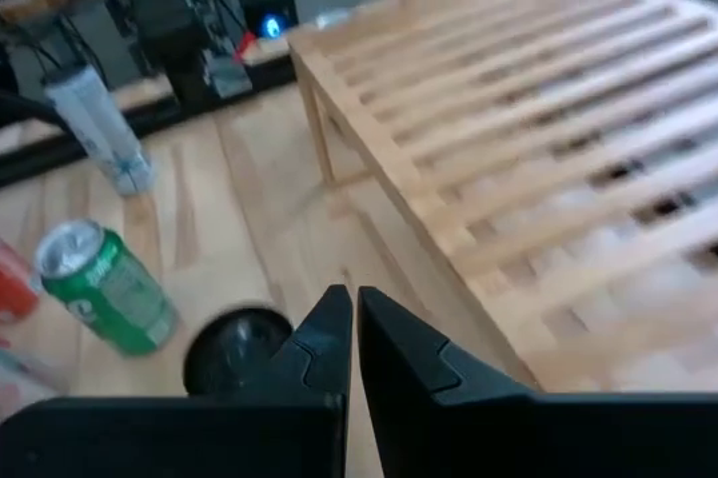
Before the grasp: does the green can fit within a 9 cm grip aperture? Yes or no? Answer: yes
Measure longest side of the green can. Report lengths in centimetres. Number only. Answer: 12.9
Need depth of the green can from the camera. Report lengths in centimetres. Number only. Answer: 31.3
